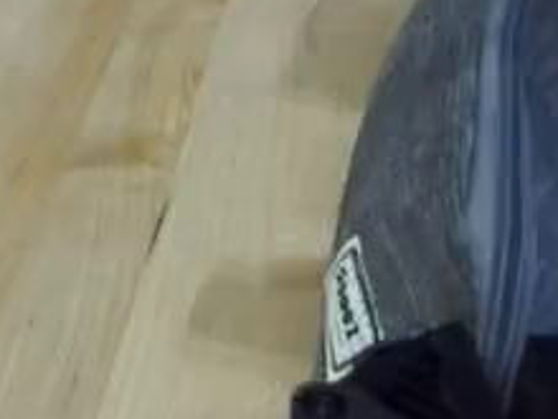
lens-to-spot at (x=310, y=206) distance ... 34 cm
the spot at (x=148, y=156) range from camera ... 37 cm
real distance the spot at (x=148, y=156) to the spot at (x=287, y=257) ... 8 cm
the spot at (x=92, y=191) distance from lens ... 36 cm
